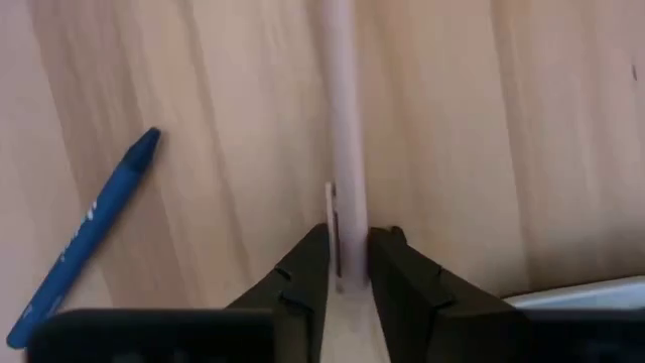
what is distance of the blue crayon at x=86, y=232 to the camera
9.8 cm
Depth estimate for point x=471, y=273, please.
10.4 cm
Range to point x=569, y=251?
10.2 cm
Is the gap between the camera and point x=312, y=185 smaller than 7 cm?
no
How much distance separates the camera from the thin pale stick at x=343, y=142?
8.9 cm
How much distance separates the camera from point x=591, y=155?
9.9 cm
